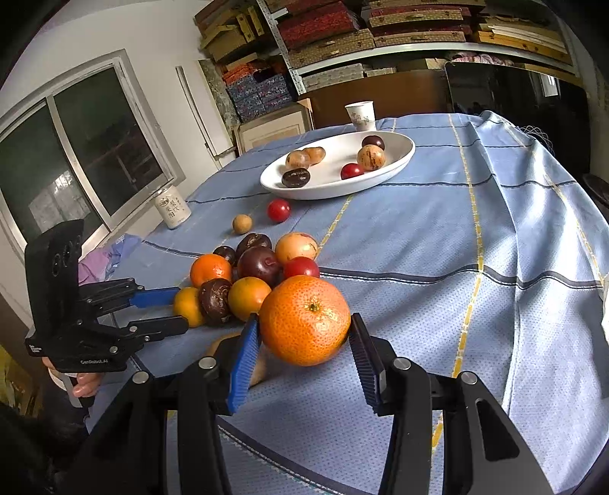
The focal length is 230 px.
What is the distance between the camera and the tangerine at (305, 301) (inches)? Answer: 4.3 in.
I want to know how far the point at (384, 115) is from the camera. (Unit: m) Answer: 1.124 m.
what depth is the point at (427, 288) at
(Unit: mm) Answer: 159 mm.
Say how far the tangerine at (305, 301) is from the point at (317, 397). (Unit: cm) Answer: 6.7 cm.
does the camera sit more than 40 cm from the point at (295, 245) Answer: Nope.
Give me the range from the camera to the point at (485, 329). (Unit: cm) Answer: 11.6 cm.
